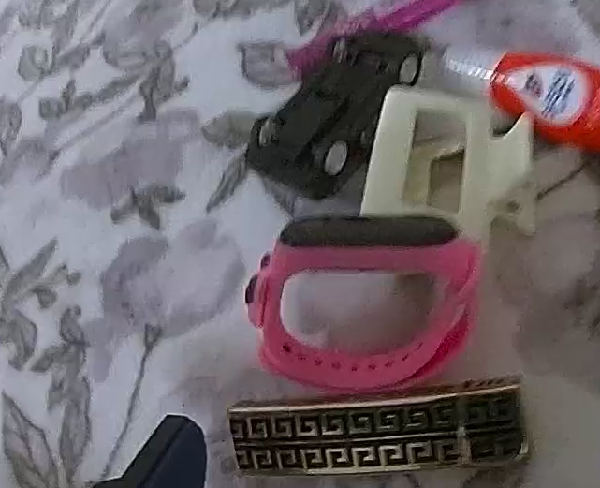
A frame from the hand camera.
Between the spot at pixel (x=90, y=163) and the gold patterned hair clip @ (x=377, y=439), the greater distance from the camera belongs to the spot at pixel (x=90, y=163).
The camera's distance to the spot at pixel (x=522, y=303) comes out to 15.6 centimetres.
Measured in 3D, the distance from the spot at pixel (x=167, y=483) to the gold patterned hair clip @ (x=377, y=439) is 6.0 centimetres.
